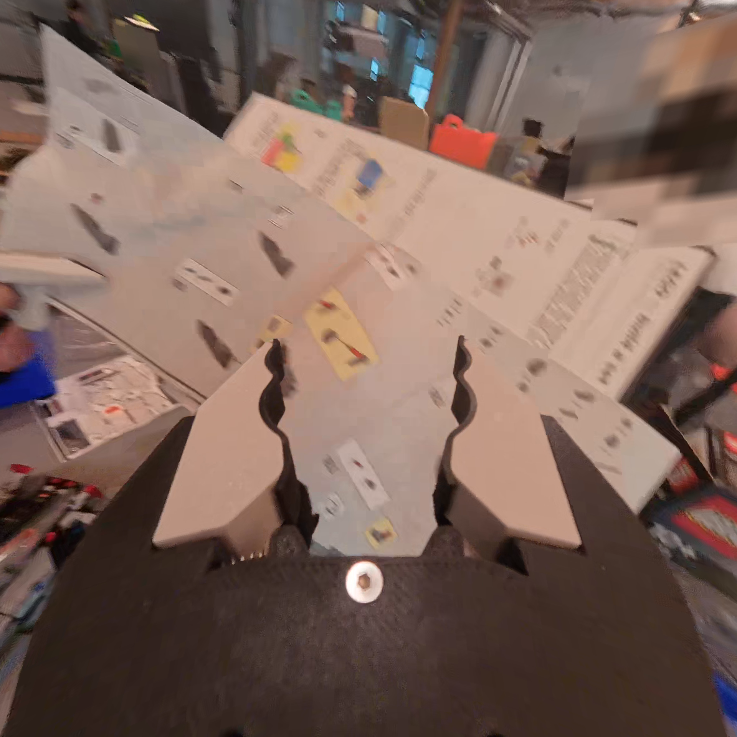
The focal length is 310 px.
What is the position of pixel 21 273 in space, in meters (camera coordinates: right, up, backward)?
(-0.254, 0.069, -0.226)

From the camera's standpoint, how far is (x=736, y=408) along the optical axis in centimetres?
193.0

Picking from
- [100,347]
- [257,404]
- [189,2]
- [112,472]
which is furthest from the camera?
[189,2]

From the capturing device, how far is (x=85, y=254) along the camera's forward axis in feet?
0.831

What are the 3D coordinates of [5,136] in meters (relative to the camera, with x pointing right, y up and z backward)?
(-1.325, 0.846, -1.128)

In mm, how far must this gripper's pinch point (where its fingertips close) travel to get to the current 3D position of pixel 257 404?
74

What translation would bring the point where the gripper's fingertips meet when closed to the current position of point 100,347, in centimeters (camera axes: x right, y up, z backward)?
(-43.7, 1.9, -35.1)

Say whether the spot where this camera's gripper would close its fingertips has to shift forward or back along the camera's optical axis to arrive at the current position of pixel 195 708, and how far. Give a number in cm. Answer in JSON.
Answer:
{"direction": "back", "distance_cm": 11.5}

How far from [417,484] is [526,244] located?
0.197m

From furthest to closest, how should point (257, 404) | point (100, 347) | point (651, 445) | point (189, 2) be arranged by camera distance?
1. point (189, 2)
2. point (100, 347)
3. point (651, 445)
4. point (257, 404)

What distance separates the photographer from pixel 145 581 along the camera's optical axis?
5.3cm

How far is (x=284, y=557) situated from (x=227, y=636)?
0.039ft

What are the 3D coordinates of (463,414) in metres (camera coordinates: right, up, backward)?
(0.031, -0.015, -0.102)

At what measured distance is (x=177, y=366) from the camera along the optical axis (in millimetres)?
258

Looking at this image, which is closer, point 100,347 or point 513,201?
point 513,201

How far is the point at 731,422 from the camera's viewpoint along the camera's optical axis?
1.879m

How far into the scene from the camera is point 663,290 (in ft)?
0.686

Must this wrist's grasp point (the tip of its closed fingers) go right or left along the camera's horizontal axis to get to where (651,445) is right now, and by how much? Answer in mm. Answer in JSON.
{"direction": "right", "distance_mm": 185}

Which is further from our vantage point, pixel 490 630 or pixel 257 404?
pixel 257 404

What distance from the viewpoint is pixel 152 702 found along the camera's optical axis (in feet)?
0.125

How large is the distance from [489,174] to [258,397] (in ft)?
0.876

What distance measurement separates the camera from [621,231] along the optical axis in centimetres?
22.2

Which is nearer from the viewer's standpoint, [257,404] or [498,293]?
[257,404]

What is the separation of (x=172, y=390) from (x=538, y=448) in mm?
287

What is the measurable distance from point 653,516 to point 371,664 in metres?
0.302

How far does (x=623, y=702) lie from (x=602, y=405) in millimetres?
215

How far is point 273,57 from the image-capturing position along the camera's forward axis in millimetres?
2348
